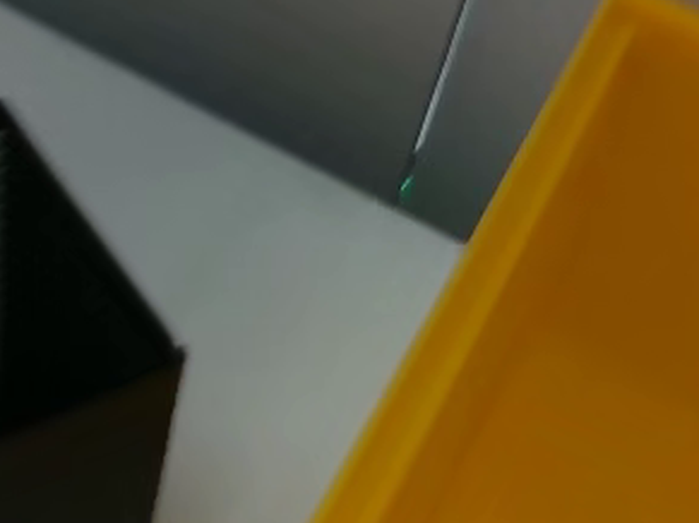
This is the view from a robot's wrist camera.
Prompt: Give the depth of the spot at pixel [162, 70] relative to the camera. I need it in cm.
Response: 51 cm

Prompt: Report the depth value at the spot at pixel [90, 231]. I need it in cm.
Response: 29 cm

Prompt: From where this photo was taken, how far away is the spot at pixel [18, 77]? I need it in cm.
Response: 45 cm

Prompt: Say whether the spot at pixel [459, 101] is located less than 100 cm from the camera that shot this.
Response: Yes

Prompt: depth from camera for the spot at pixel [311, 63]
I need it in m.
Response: 0.49 m

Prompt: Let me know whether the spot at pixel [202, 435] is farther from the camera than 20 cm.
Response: Yes

